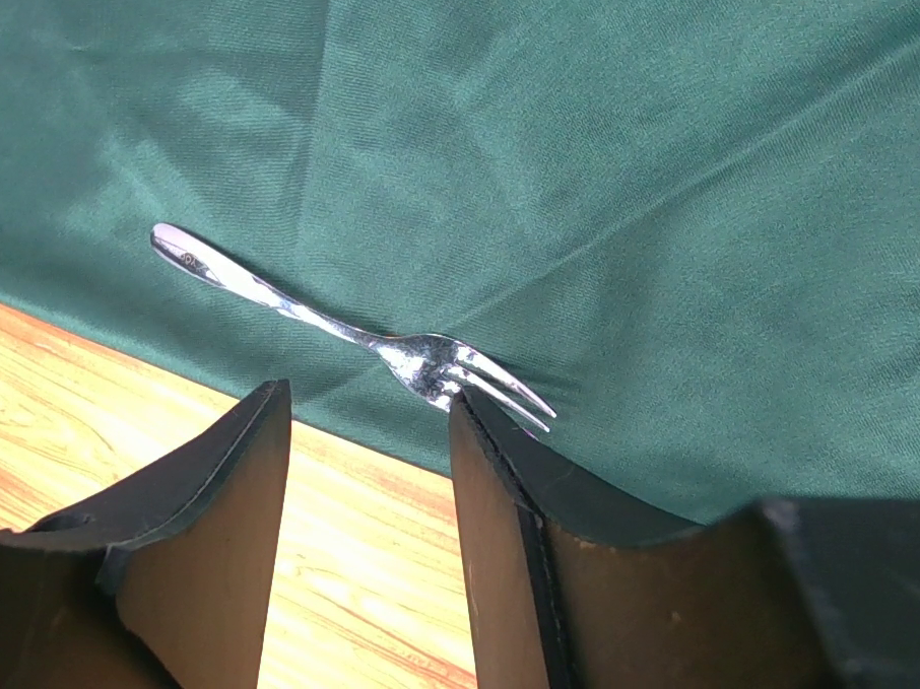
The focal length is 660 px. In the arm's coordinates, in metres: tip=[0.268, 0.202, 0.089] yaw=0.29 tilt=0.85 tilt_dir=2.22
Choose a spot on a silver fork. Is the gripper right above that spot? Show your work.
Silver fork: pixel (434, 362)
Going straight down, the gripper lands at: (453, 352)
Gap right in the image ≈ -0.006 m
Gap up in the image ≈ -0.003 m
Image right, in the arm's axes = (cos(yaw), sin(yaw)) = (cos(0.29), sin(0.29)) = (0.958, 0.286)
Image up, in the arm's axes = (-sin(yaw), cos(yaw)) = (-0.286, 0.958)
Move = gap right × image right + gap up × image up = -0.006 × (0.958, 0.286) + (-0.003) × (-0.286, 0.958) = (-0.005, -0.005) m
New position = tip + move = (0.268, 0.202) + (-0.005, -0.005) = (0.263, 0.197) m
Length of the move = √((-0.005)² + (-0.005)²) = 0.007 m
Lined up (within 0.02 m)? 0.007 < 0.02, so yes
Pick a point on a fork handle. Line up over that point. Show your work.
Fork handle: pixel (181, 249)
Going straight down, the gripper lands at: (453, 352)
Gap right in the image ≈ -0.107 m
Gap up in the image ≈ 0.035 m
Image right, in the arm's axes = (cos(yaw), sin(yaw)) = (cos(0.29), sin(0.29)) = (0.958, 0.286)
Image up, in the arm's axes = (-sin(yaw), cos(yaw)) = (-0.286, 0.958)
Move = gap right × image right + gap up × image up = -0.107 × (0.958, 0.286) + 0.035 × (-0.286, 0.958) = (-0.113, 0.003) m
New position = tip + move = (0.268, 0.202) + (-0.113, 0.003) = (0.155, 0.205) m
Length of the move = √((-0.113)² + 0.003²) = 0.113 m
Lined up before moving (within 0.02 m)? 0.113 ≥ 0.02, so no
